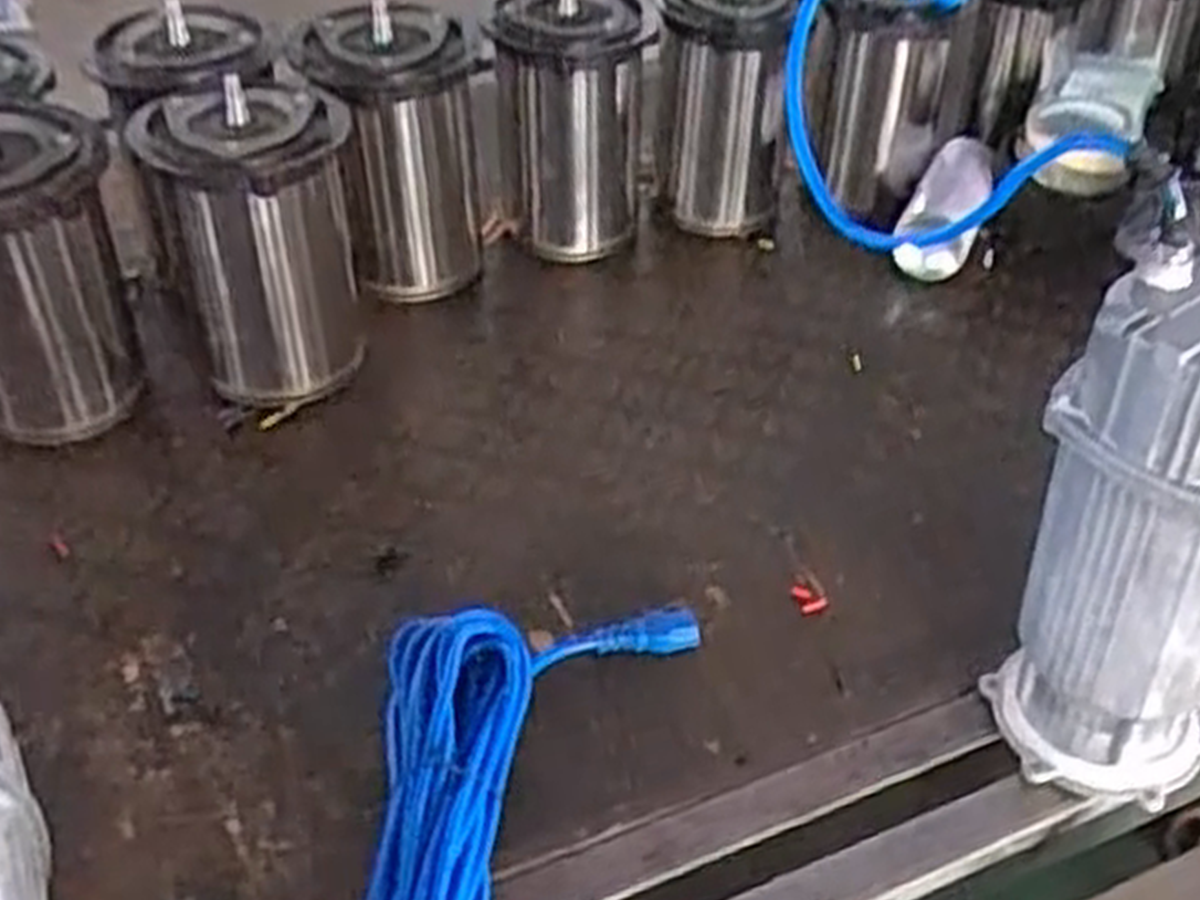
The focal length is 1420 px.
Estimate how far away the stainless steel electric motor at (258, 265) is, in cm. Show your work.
Edges: (223, 77), (334, 393)
Physical size ~ 24.3 cm
Apparent size = sqrt((334 - 223)**2 + (393 - 77)**2) = 335 px
Depth = focal length * physical size / apparent size = 1420 * 24.3 / 335 = 103.0 cm
